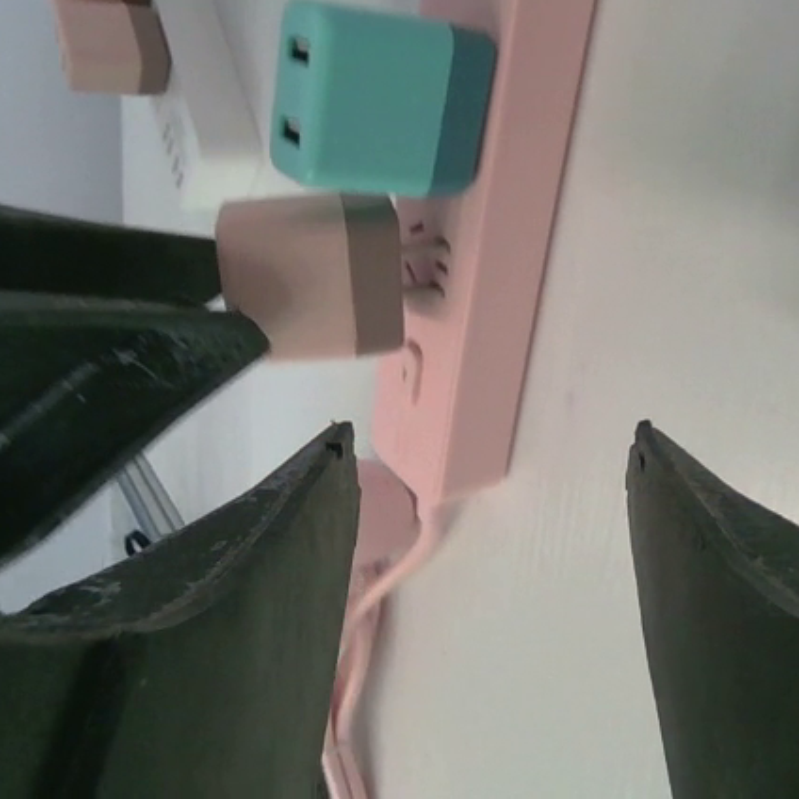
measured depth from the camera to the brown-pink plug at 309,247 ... 19.8 centimeters
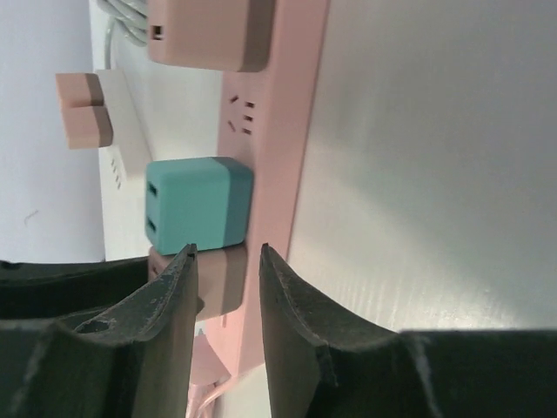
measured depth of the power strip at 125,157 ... 38.7 centimeters
